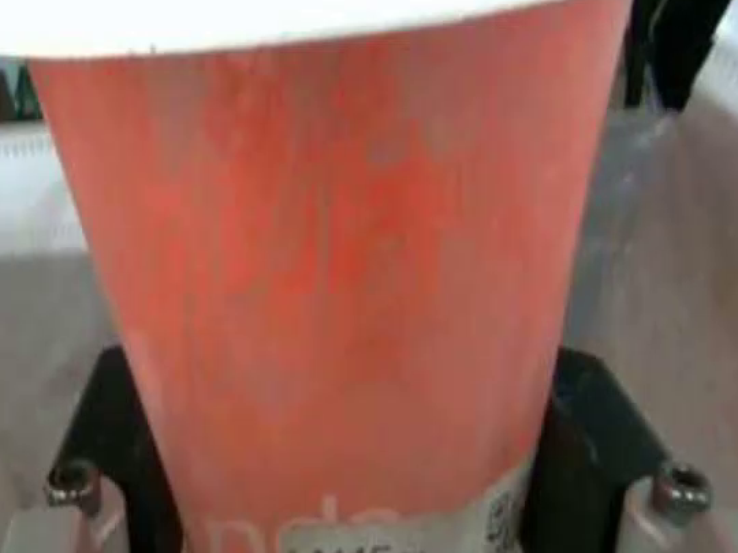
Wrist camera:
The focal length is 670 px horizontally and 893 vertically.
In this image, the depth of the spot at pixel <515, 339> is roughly 0.078 meters.
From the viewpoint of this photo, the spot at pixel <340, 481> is 0.076 meters away.
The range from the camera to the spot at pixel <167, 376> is 0.075 meters.
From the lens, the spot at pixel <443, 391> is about 0.074 meters away.
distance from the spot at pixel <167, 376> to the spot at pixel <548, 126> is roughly 0.045 meters
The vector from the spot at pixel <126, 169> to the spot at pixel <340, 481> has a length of 0.035 meters.
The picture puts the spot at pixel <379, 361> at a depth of 0.070 meters.
